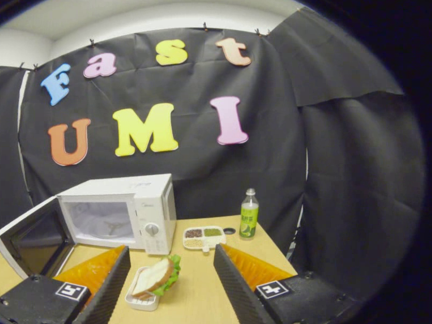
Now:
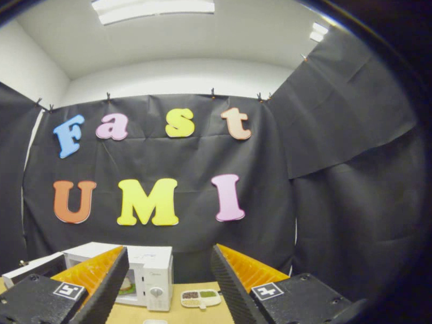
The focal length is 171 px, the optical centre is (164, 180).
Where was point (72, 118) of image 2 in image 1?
[58, 68]
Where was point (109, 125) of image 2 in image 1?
[96, 65]
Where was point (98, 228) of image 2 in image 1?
[96, 164]
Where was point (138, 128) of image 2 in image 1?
[127, 62]
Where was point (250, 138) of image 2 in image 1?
[250, 65]
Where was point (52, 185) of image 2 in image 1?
[47, 132]
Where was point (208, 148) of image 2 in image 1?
[204, 73]
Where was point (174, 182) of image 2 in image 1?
[170, 106]
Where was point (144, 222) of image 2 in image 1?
[143, 150]
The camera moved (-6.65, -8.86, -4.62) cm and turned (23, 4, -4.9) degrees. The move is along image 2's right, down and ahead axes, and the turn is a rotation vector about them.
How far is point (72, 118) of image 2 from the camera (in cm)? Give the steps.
In image 1: (58, 68)
Lens distortion: too large to triangulate
Depth ≈ 105.2 cm
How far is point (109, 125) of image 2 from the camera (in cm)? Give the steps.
In image 1: (96, 65)
Lens distortion: too large to triangulate
Depth ≈ 106.6 cm
